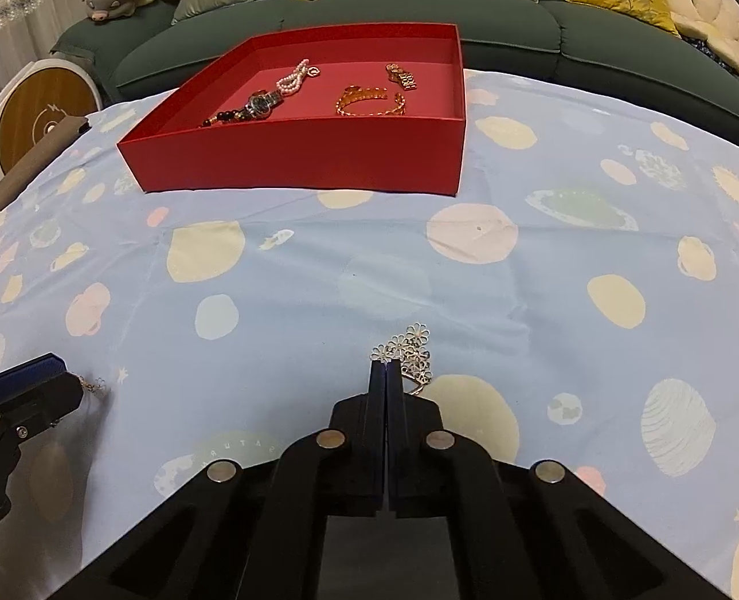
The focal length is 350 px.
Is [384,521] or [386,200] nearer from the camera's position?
[384,521]

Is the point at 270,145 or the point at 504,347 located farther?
the point at 270,145

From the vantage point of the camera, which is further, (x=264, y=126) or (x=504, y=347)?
(x=264, y=126)

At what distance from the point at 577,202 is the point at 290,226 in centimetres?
17.1

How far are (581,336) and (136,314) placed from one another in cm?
22.5

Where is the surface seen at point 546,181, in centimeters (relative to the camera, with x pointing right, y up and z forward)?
(11.1, 7.4, 19.3)

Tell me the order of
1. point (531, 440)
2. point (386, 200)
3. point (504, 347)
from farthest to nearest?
point (386, 200), point (504, 347), point (531, 440)

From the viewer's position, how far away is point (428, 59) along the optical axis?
31.2 cm

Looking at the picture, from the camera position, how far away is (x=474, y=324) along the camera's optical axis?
0.477 feet

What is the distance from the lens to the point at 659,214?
17.1 centimetres

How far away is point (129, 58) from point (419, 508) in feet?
4.671

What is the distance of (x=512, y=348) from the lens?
13.7cm

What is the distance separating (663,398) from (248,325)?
192 millimetres

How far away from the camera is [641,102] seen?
58.7cm

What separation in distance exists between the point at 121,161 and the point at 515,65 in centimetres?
82.2

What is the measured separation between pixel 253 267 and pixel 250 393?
0.067m

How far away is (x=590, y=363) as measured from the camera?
5.03 inches

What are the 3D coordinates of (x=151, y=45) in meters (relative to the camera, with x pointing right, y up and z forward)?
(-0.754, 0.834, 0.783)

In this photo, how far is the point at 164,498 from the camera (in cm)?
11.2

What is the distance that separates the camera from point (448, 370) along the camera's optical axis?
13.6cm

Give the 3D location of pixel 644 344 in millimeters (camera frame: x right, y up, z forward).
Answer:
(127, -23, 128)

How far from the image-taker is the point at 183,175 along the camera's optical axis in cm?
21.0

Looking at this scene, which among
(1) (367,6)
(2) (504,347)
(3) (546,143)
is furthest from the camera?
(1) (367,6)
